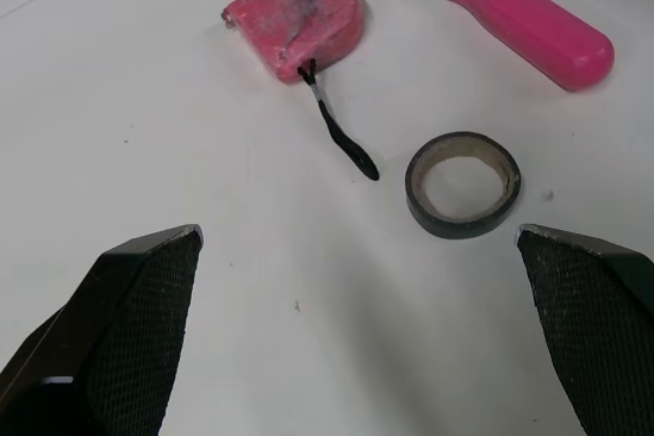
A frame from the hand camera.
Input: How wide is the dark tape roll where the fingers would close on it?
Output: 4.1 centimeters
